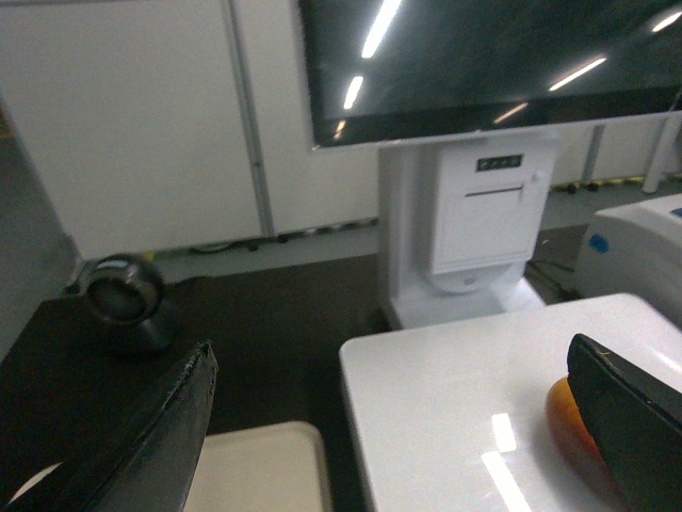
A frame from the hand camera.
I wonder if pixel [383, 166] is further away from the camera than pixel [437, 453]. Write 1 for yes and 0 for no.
1
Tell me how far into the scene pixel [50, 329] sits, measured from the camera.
Roughly 24.6 in from the viewpoint.
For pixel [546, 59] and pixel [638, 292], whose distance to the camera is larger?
Pixel [638, 292] is deeper.
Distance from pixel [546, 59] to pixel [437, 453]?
Just about 13.1 in.
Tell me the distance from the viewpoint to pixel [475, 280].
About 20.7 in.
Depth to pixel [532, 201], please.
It's 17.5 in away.
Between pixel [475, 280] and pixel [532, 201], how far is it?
I'd say 4.9 in.
